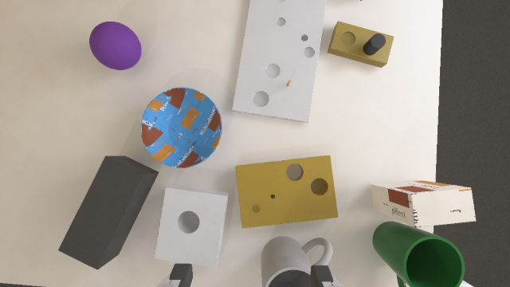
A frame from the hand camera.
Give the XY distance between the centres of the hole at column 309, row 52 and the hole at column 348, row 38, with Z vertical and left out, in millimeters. 62 millimetres
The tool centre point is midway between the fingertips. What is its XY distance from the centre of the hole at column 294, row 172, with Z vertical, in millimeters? 66 millimetres
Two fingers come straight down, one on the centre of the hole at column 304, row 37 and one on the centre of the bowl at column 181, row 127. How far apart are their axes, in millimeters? 236 millimetres
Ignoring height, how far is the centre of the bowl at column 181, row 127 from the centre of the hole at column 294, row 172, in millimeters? 179 millimetres
